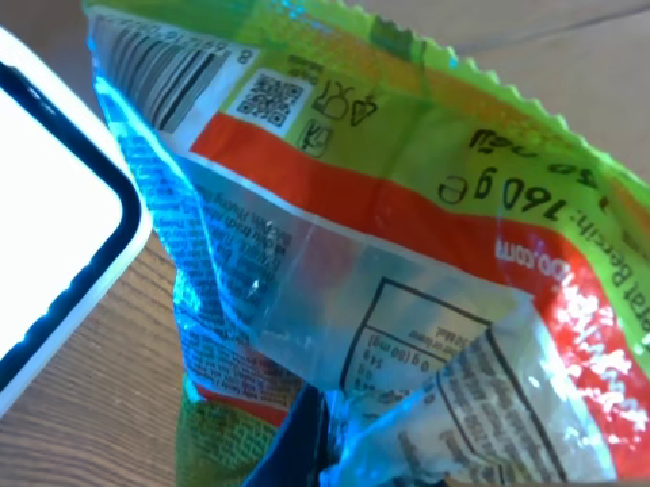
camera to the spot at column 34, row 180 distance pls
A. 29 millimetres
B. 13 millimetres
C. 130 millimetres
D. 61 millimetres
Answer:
C
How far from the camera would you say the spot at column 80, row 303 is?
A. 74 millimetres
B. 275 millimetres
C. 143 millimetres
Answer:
C
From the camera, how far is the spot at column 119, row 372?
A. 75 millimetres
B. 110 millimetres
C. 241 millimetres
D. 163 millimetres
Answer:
C
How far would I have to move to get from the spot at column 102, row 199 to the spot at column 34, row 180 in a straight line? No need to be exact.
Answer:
20 millimetres
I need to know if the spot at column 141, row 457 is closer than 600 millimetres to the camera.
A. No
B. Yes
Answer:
B
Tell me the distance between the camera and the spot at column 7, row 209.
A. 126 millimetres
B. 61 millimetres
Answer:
A
